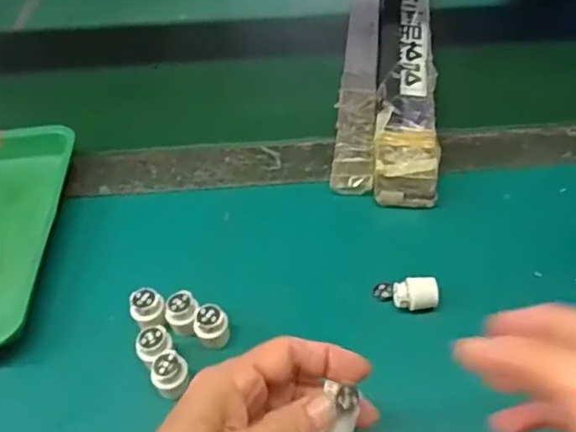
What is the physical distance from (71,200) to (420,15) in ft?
1.295

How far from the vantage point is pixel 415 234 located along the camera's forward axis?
453 millimetres

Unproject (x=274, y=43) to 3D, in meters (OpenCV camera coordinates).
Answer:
(-0.015, -0.193, 0.662)

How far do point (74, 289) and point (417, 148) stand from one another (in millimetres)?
279

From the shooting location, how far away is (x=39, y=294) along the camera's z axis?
0.440 meters

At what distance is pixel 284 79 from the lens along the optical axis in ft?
2.129

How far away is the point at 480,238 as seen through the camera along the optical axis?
446 mm

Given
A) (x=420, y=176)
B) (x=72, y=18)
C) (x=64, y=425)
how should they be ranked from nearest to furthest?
(x=64, y=425)
(x=420, y=176)
(x=72, y=18)

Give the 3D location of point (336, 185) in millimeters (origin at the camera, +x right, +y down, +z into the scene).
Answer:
(39, -25, 482)

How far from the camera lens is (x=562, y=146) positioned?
0.502 meters

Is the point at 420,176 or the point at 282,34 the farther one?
the point at 282,34

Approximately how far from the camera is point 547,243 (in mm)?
438

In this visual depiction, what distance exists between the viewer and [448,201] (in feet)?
1.547

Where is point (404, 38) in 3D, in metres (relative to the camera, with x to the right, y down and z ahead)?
(0.117, -0.177, 0.586)

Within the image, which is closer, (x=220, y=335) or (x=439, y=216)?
(x=220, y=335)

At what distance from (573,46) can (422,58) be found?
201 millimetres

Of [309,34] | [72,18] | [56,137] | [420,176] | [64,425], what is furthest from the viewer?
[72,18]

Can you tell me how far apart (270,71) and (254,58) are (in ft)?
0.083

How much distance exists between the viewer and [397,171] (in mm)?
458

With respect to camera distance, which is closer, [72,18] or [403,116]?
[403,116]

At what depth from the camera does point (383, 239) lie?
45.1cm

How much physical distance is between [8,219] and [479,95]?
17.74 inches

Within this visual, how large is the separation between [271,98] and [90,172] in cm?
21.5
